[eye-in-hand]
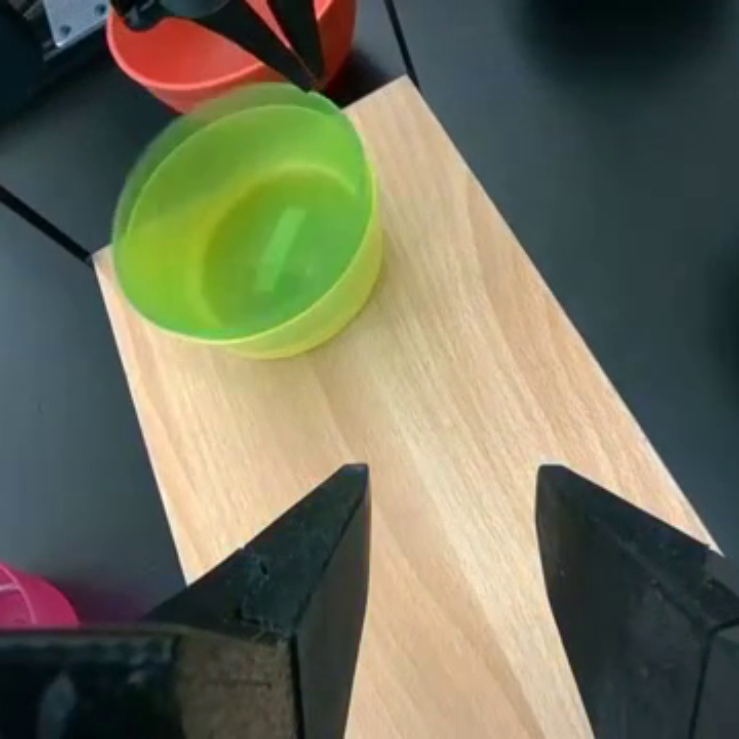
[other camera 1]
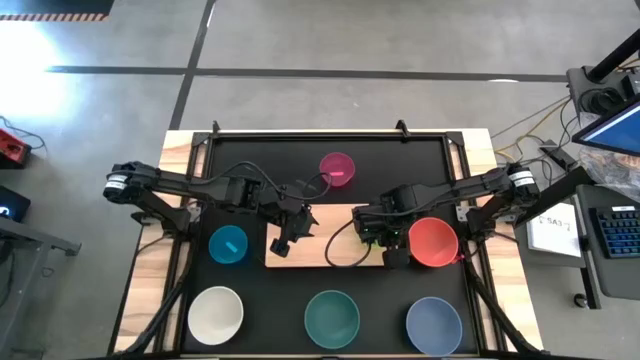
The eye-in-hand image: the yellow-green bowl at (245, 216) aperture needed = 0.12 metres
